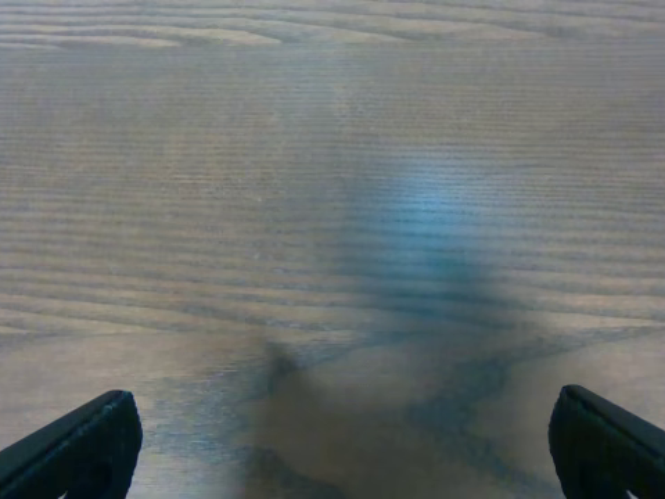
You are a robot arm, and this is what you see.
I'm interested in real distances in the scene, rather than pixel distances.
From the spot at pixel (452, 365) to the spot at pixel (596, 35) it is 8.8 inches.
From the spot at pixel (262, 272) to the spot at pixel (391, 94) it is 4.8 inches.
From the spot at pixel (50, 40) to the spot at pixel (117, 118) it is 3.4 inches.
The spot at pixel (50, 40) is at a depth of 10.9 inches.
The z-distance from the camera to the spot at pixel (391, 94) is 9.7 inches.
